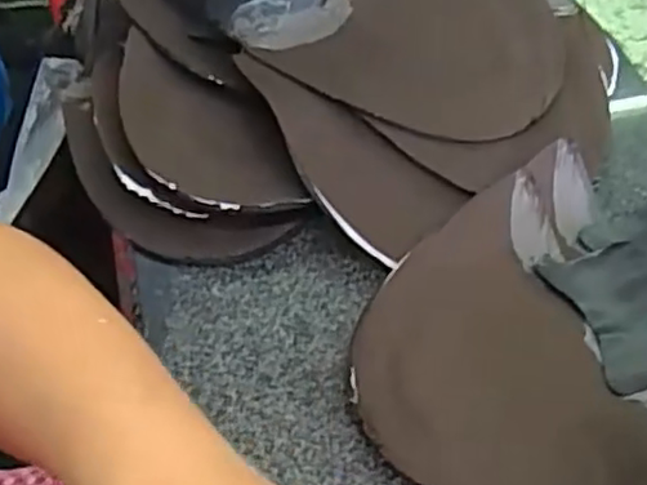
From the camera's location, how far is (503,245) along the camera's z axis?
0.412 m

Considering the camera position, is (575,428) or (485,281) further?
(485,281)

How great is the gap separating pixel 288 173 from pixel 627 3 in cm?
34.9

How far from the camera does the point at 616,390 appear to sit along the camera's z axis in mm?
348

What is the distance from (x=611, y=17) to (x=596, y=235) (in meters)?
0.249

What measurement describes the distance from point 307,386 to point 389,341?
0.046 meters

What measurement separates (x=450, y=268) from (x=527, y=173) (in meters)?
0.075

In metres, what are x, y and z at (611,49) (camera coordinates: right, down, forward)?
(0.198, -0.132, 0.514)

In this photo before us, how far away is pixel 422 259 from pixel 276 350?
88 millimetres

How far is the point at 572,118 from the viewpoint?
0.456m

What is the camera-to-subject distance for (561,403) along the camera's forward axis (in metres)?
0.350

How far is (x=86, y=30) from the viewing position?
60.9 centimetres

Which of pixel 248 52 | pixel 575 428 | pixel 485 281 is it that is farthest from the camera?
pixel 248 52

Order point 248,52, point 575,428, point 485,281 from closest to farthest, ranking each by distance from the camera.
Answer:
point 575,428 → point 485,281 → point 248,52

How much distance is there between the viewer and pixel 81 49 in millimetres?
618

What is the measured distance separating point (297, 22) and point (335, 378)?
0.203 m

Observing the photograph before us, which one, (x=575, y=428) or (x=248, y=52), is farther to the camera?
(x=248, y=52)

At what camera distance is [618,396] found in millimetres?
346

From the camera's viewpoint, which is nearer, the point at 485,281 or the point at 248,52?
the point at 485,281

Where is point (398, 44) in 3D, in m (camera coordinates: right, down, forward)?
(0.044, -0.112, 0.437)

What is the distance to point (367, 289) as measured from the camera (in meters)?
0.412

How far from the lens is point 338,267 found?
42.0 cm

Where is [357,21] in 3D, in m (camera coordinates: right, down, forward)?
(0.021, -0.126, 0.443)
